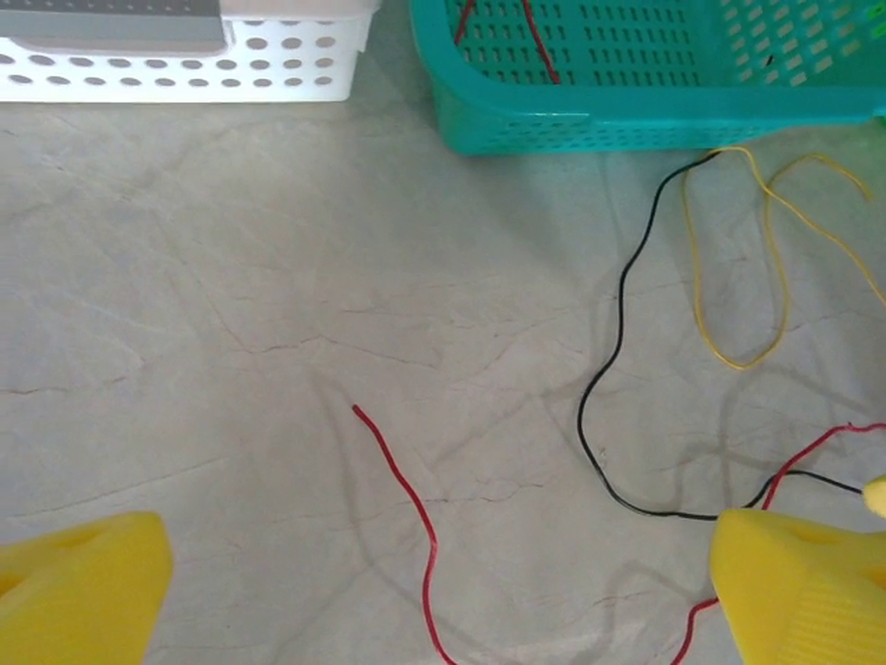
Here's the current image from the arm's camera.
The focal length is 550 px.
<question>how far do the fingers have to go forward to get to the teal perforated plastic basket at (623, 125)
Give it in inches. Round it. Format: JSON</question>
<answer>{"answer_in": 6}</answer>
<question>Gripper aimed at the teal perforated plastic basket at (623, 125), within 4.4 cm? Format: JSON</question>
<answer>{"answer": false}</answer>
